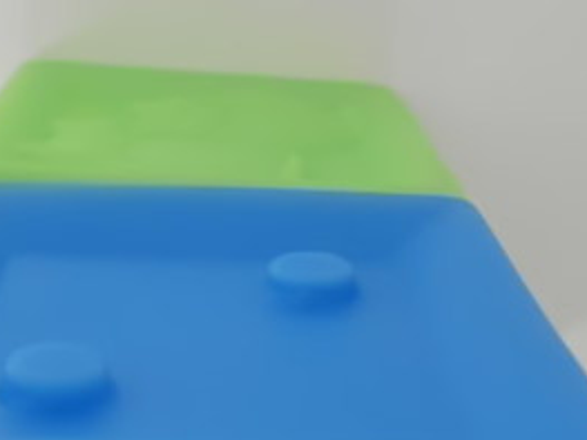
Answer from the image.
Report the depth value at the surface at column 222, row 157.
I'd estimate 12.3 cm.
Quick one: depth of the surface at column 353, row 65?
Roughly 16.0 cm from the viewpoint.
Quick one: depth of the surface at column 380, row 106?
Somewhere near 15.2 cm.
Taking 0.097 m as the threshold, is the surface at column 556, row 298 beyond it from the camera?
Yes
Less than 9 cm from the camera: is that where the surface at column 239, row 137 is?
No
